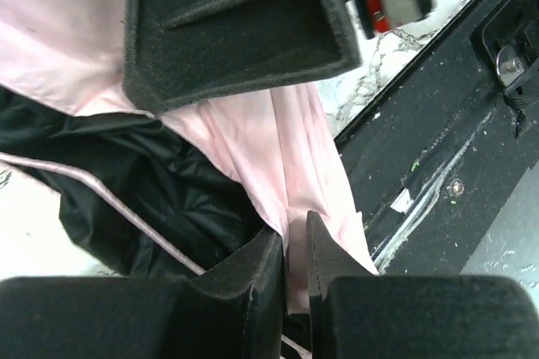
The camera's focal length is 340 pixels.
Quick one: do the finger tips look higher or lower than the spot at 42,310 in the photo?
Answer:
In the photo, the finger tips appear higher than the spot at 42,310.
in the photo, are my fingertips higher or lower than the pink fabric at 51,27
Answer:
In the photo, the fingertips appear lower than the pink fabric at 51,27.
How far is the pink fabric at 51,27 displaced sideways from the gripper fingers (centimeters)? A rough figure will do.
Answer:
8 cm left, approximately.
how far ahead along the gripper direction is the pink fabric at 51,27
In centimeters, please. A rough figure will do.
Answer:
3 cm more.
